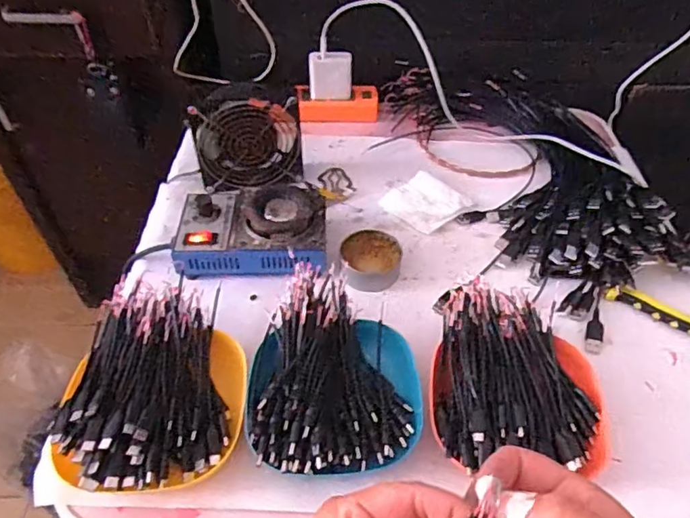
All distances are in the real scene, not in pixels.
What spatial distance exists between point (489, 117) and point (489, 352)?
1.331 ft

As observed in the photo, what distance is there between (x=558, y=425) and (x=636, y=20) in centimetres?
54.9

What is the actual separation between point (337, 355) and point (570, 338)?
22.3 centimetres

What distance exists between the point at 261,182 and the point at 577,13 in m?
0.477

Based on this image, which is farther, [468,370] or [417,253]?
[417,253]

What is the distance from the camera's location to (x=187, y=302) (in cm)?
48.5

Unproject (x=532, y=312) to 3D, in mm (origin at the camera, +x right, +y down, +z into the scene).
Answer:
(169, 49, 479)

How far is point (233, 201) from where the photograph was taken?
58.3cm

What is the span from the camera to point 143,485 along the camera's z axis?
15.35 inches

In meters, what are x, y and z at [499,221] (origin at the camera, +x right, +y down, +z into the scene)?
(0.177, -0.043, 0.611)

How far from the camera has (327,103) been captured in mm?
750

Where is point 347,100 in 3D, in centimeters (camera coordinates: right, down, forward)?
(0.4, -22.2, 75.7)

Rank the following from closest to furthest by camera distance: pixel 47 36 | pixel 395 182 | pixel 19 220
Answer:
pixel 395 182 < pixel 47 36 < pixel 19 220

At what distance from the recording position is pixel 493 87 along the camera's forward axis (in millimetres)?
749

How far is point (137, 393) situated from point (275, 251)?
0.185 m

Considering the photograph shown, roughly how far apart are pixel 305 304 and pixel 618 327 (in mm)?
300

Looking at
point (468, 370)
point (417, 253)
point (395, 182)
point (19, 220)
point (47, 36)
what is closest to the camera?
point (468, 370)

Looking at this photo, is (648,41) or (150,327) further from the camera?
(648,41)

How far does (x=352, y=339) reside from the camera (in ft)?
1.523

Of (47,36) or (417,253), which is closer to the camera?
(417,253)

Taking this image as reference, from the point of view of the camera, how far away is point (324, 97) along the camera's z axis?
0.749 metres

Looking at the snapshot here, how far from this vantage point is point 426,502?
26.1 centimetres

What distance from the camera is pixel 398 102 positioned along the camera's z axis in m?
0.764
